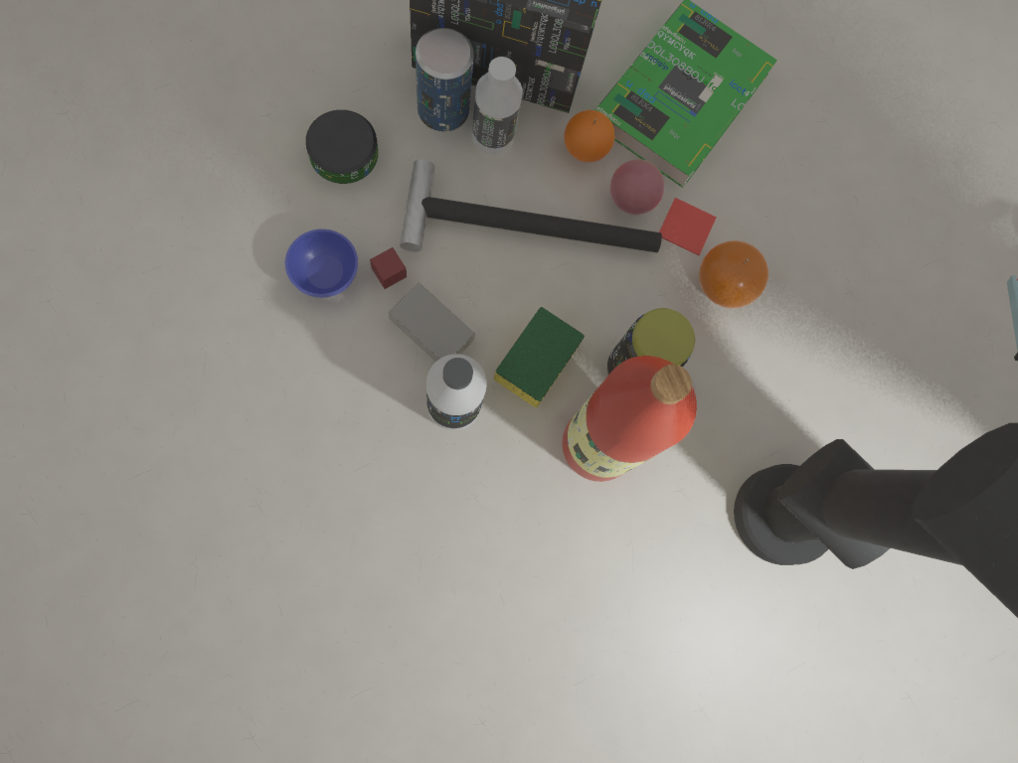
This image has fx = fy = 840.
The bottle @ x=455, y=391 lies at roughly 845 millimeters from the camera.
The distance from the camera to the point at x=547, y=71 is 1007 millimeters.
From where the picture was taken, the ball @ x=636, y=187 is about 995 millimeters away.
